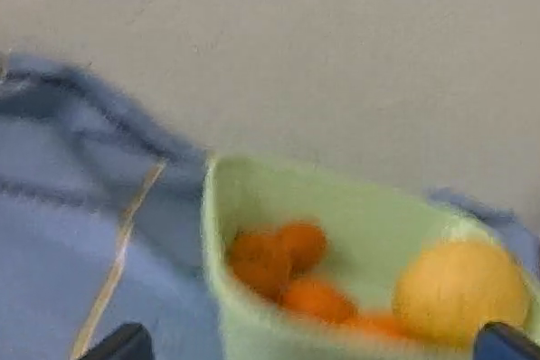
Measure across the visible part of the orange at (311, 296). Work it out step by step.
Physical size: about 3.3 cm
Edge pixels: (286, 288), (355, 311)
Apparent size = sqrt((355 - 286)^2 + (311 - 288)^2) = 73 px
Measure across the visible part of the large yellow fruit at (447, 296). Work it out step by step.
Physical size: about 6.1 cm
Edge pixels: (396, 314), (519, 271)
Apparent size = sqrt((519 - 396)^2 + (314 - 271)^2) = 130 px
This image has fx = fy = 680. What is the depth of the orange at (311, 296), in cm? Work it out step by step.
Distance from the camera = focal length * physical size / apparent size = 680 * 3.3 / 73 = 30.7 cm
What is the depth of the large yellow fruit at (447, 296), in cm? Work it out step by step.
Distance from the camera = focal length * physical size / apparent size = 680 * 6.1 / 130 = 31.9 cm
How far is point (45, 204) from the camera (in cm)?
32.4
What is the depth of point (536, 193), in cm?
48.4
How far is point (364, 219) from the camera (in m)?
0.391
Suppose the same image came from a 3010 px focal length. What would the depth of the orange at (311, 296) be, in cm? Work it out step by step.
Distance from the camera = focal length * physical size / apparent size = 3010 * 3.3 / 73 = 136.1 cm
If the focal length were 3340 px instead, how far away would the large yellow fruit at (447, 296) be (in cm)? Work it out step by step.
Distance from the camera = focal length * physical size / apparent size = 3340 * 6.1 / 130 = 156.7 cm
